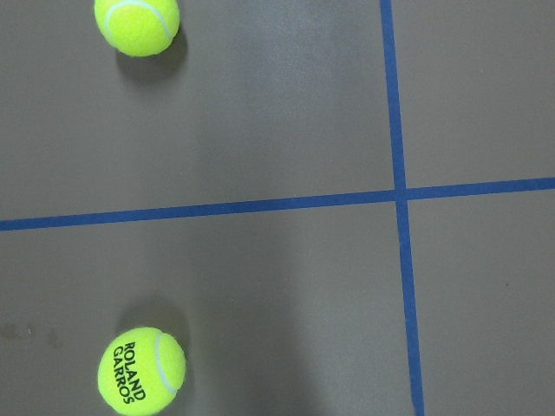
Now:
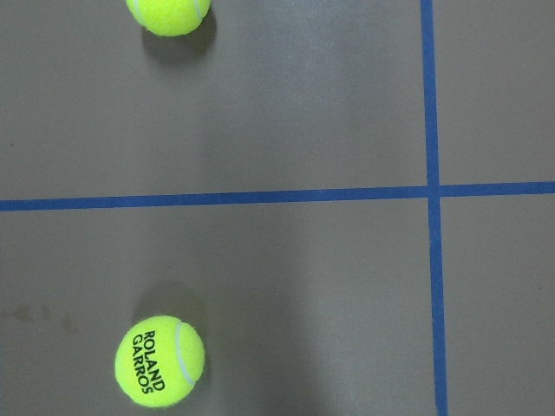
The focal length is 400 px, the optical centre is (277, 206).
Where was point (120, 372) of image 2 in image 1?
[102, 383]
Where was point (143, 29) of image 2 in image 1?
[116, 51]
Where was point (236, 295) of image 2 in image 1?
[215, 304]
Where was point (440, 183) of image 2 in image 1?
[407, 186]
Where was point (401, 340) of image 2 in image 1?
[377, 340]
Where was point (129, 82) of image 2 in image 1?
[105, 102]
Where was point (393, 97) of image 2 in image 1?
[358, 106]
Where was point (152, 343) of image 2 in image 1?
[132, 354]
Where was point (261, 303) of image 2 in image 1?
[240, 311]
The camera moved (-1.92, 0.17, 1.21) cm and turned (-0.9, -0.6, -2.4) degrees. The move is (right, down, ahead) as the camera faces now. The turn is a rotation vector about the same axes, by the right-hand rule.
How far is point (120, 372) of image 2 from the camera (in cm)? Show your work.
Same point in image 1: (102, 383)
Lens distortion: small
Corrected for the turn = (102, 383) rotated by (0.9, 0.6, 2.4) degrees = (101, 367)
Parallax in x = 101 − 120 = -19 px
Pixels from centre = 101 − 277 = -176 px
Depth = (focal length × move right − pixels from centre × move ahead) ÷ parallax = (400 × (-1.92) − (-176) × 1.21) ÷ (-19) = (-768 − (-212.96)) ÷ (-19) = -555.04 ÷ (-19) = 29.2 cm
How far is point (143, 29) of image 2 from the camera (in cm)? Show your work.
Same point in image 1: (116, 51)
Lens distortion: small
Corrected for the turn = (116, 51) rotated by (0.9, 0.6, 2.4) degrees = (127, 38)
Parallax in x = 127 − 143 = -16 px
Pixels from centre = 127 − 277 = -150 px
Depth = (focal length × move right − pixels from centre × move ahead) ÷ parallax = (400 × (-1.92) − (-150) × 1.21) ÷ (-16) = (-768 − (-181.5)) ÷ (-16) = -586.5 ÷ (-16) = 36.7 cm
